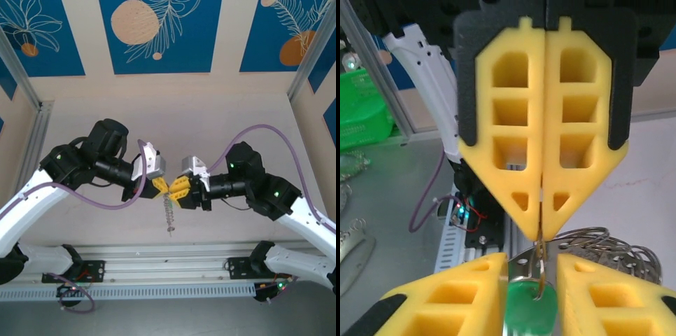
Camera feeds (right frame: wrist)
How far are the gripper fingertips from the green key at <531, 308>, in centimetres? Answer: Looks like 2.7 cm.
